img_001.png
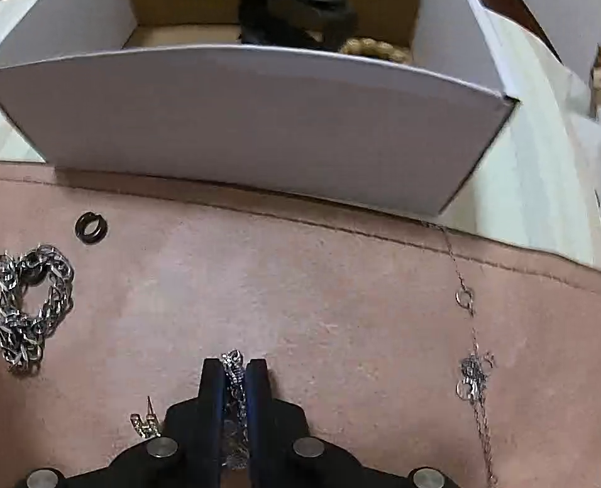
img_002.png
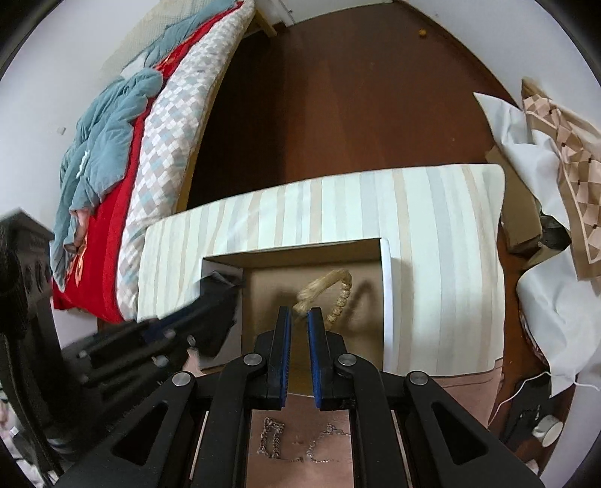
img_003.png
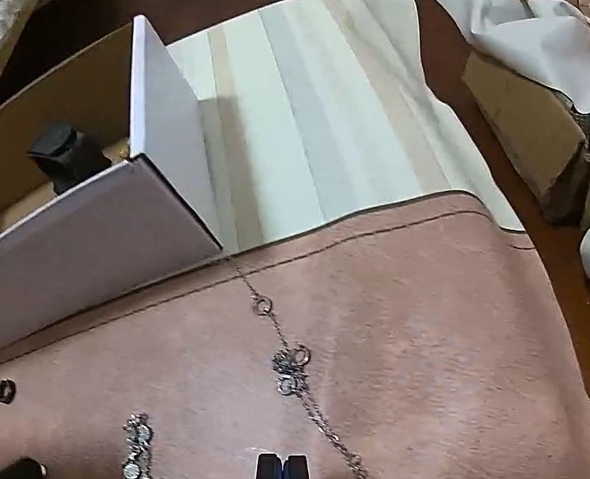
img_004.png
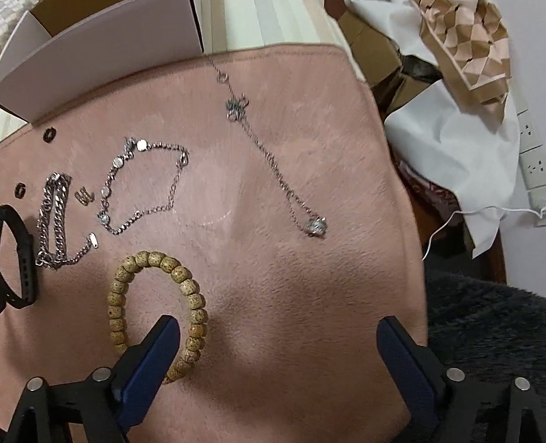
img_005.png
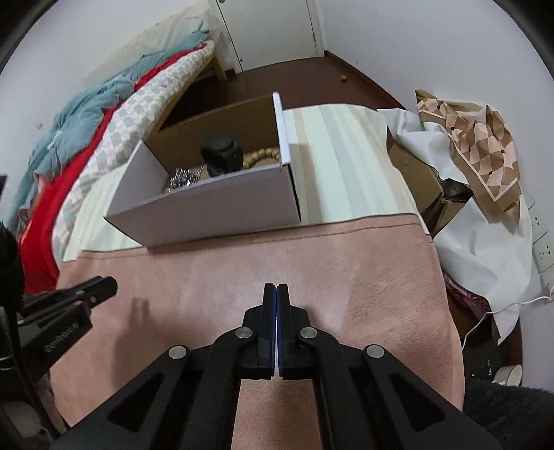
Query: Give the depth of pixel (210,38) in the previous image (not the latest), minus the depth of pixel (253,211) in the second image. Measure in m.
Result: -0.116 m
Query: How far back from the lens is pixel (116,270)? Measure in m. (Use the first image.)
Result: 0.139 m
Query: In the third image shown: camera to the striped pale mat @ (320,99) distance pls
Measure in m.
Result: 0.238 m
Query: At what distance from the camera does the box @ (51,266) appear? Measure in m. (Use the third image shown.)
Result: 0.174 m
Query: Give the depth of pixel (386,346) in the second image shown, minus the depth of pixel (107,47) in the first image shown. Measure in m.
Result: -0.038 m
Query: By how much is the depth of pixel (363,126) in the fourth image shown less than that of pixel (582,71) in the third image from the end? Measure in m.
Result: 0.344 m
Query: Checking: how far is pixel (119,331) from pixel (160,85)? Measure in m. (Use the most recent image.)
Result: 0.944 m
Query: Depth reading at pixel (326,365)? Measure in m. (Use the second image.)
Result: 0.075 m
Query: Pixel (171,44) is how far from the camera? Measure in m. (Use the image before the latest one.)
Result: 0.153 m
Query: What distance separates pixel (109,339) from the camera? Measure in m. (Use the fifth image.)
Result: 0.169 m
